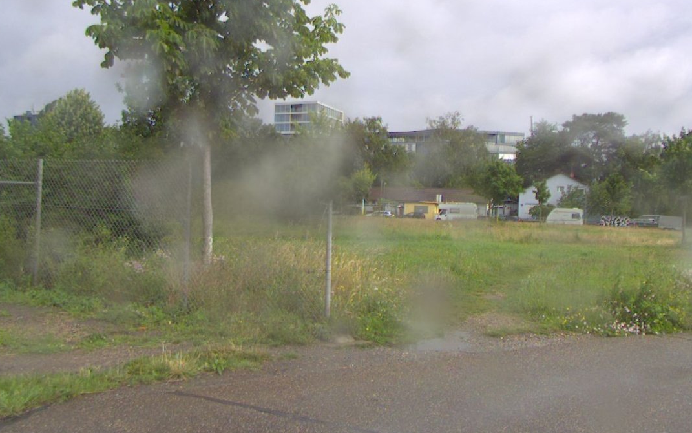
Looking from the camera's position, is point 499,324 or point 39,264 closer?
point 499,324

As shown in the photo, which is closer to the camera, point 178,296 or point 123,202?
point 178,296

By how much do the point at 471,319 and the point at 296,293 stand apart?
102 inches

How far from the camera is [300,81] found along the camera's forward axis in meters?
10.3

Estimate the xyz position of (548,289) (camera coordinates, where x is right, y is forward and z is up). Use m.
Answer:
(3.26, 10.84, -1.14)

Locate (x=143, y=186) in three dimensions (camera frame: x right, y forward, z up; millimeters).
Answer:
(-4223, 12863, 604)

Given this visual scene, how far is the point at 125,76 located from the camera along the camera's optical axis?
28.3 meters

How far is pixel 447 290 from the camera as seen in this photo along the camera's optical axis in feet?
36.1

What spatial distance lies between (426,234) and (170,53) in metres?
19.1

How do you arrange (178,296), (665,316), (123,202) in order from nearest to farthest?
(178,296) < (665,316) < (123,202)

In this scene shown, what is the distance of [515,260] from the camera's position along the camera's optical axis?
1679 centimetres

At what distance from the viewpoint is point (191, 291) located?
27.5 ft

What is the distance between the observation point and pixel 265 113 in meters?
7.56

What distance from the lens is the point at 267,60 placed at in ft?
35.6

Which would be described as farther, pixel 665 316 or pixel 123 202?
pixel 123 202

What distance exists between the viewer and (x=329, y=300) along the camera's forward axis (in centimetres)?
734

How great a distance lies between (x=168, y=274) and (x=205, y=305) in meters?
1.32

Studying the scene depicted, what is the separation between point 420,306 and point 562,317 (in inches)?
73.4

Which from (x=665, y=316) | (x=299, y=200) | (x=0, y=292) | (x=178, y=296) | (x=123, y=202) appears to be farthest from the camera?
(x=123, y=202)

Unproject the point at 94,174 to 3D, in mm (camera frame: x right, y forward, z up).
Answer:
(-4534, 11047, 735)

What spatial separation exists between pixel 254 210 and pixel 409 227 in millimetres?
20138

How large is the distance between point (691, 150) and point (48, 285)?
28.5 metres

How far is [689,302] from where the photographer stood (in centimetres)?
1044
